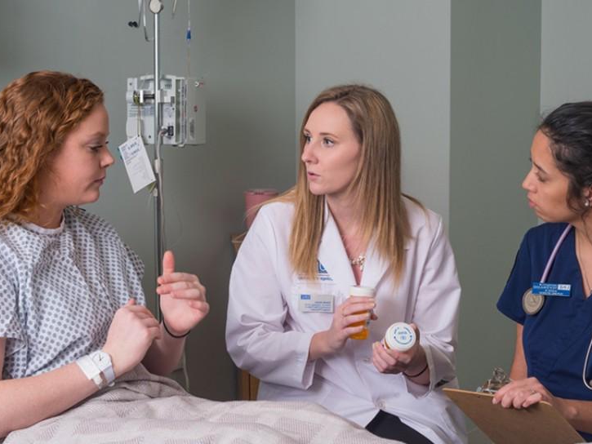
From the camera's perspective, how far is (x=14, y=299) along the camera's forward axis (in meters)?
1.71

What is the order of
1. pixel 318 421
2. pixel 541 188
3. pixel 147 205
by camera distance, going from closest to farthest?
pixel 318 421 < pixel 541 188 < pixel 147 205

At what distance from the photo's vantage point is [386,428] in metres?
2.16

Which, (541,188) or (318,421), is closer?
(318,421)

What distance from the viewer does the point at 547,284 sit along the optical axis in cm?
214

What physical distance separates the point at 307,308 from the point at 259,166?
1.46 metres

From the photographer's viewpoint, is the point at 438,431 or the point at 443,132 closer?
the point at 438,431

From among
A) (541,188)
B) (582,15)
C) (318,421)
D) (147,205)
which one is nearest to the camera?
(318,421)

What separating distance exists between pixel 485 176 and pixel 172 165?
1233mm

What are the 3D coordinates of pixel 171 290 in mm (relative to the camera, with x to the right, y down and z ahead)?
(-245, 136, 1827)

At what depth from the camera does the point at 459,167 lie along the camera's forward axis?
346 centimetres

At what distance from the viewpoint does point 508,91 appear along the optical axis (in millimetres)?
3755

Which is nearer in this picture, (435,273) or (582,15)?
(435,273)

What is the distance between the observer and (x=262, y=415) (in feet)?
5.44

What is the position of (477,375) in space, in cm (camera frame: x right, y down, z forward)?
(74, 62, 372)

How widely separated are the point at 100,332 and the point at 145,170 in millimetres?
751

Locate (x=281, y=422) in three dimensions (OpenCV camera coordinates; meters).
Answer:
(-0.03, 0.35, 1.63)

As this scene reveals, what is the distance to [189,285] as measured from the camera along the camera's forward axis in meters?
1.85

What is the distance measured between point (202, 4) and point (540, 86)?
1.59 m

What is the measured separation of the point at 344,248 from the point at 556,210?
0.53 meters

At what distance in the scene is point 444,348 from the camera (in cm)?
224

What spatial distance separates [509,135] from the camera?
374 centimetres

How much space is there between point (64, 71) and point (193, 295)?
1.27 m
